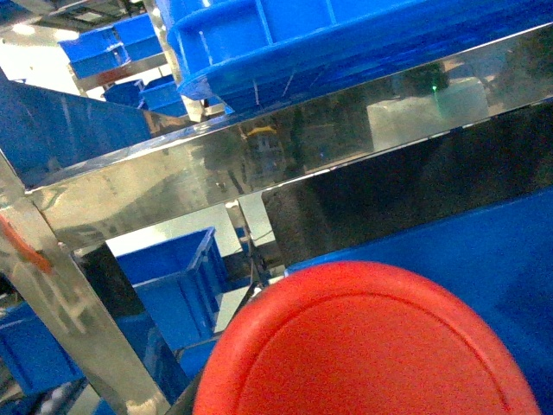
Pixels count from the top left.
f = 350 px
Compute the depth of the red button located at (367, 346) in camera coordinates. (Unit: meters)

0.083 m

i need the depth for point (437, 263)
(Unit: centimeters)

50.4 cm

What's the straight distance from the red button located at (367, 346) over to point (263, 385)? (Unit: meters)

0.026 m

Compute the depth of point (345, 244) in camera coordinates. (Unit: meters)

0.506 m

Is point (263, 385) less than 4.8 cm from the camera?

no

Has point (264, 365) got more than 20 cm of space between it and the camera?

no

